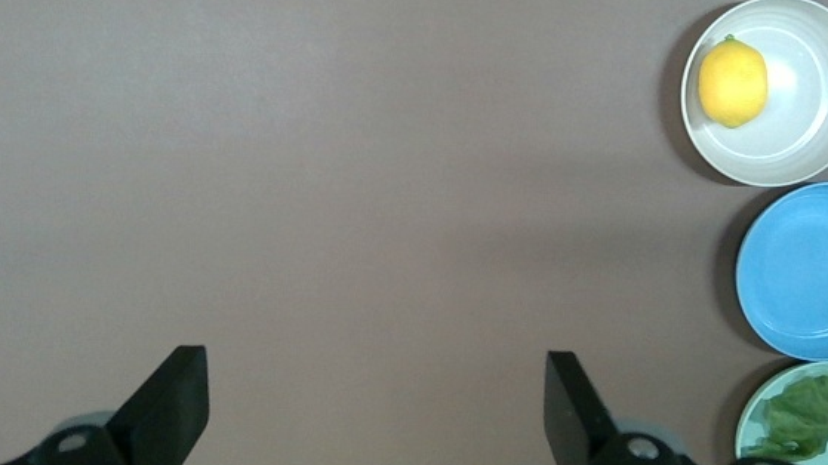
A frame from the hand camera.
Would the blue plate located at (812, 251) be in the half of this photo touching the neighbouring image if the neighbour went on the right?

yes

If this image were displayed mirrored, would the lemon show up on the left or right half?

left

Suppose someone pokes the lemon so it slides left in the picture; does it go away from the centre or toward the centre of the frame?

toward the centre

